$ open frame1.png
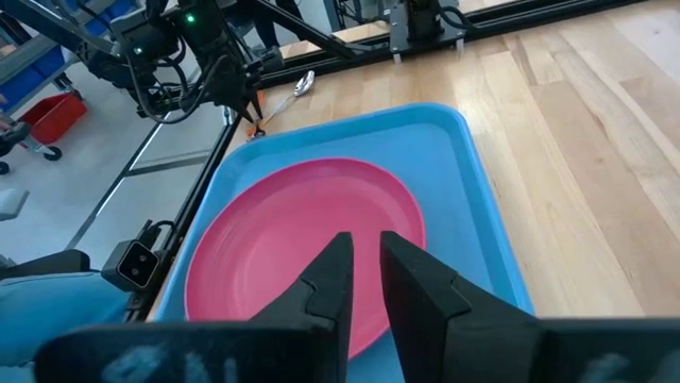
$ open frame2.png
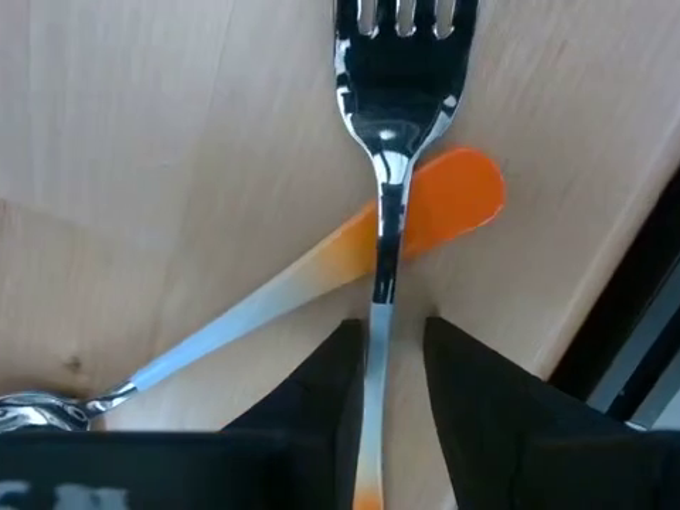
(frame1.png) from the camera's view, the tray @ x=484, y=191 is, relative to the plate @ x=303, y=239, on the right.
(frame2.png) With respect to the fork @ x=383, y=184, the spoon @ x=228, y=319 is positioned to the left in the frame.
